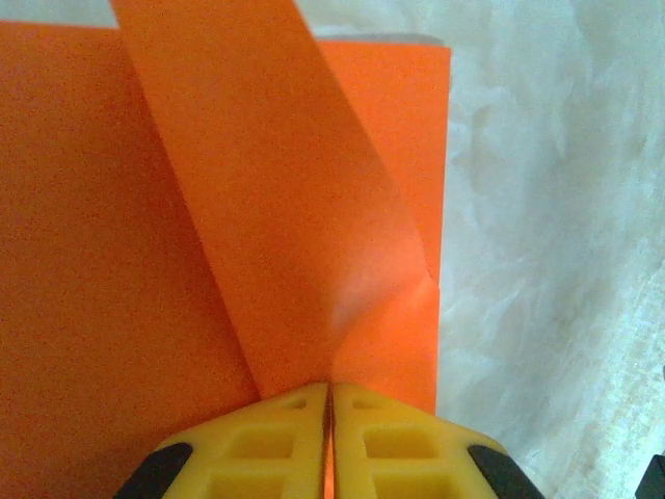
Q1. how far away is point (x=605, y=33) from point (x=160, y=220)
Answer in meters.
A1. 0.160m

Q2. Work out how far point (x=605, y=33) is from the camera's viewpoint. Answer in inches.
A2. Looks like 5.5in.

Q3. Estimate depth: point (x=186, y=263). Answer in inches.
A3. 2.6in from the camera.

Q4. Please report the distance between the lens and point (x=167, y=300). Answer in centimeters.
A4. Point (x=167, y=300) sits about 6.5cm away.

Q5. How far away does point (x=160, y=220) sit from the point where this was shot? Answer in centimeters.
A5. Looks like 6.1cm.

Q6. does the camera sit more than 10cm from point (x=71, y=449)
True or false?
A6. false

